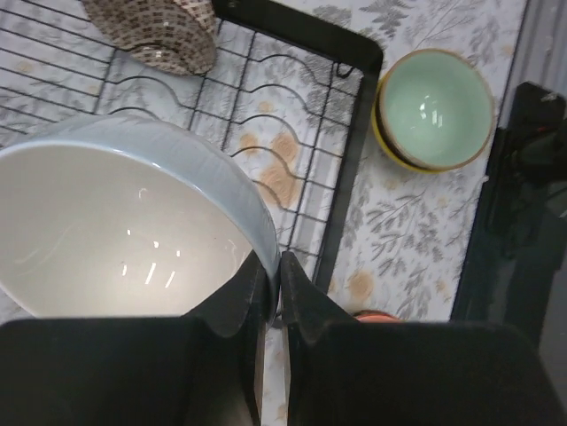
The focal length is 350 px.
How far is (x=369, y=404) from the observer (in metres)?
0.030

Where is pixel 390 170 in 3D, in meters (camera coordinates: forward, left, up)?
(0.399, -0.131, 0.052)

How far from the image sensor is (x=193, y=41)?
0.294 meters

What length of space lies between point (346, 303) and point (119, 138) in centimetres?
32.6

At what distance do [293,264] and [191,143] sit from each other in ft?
0.178

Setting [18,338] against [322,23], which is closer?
[18,338]

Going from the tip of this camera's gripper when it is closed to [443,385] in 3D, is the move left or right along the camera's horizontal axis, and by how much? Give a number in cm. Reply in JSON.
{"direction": "right", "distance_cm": 1.6}

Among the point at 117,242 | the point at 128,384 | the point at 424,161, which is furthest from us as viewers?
the point at 424,161

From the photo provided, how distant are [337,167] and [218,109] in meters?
0.144

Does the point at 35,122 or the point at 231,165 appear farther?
the point at 35,122

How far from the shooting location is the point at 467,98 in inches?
13.95

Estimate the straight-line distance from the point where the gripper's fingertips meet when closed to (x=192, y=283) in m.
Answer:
0.053

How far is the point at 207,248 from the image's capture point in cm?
17.3

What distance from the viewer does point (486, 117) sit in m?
0.344

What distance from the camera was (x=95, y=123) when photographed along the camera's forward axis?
0.108 metres

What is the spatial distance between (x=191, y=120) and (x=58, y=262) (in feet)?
0.805

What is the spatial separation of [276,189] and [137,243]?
0.218 meters

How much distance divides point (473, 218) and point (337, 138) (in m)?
0.191

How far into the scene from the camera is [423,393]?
0.030 meters

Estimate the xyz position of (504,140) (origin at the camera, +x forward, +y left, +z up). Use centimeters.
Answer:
(42.7, -28.3, 9.4)

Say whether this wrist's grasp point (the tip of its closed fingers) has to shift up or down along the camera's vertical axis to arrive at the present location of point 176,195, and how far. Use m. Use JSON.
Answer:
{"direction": "up", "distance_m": 0.028}

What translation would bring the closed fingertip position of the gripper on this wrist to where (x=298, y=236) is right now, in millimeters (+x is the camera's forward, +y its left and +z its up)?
(227, -25, -4)

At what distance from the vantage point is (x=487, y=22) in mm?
436

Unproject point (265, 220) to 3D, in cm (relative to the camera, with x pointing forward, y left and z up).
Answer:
(12.8, 0.4, -0.2)

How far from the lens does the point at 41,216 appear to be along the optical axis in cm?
14.3

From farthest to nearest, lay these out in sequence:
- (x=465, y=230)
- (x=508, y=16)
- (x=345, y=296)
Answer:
(x=508, y=16)
(x=465, y=230)
(x=345, y=296)
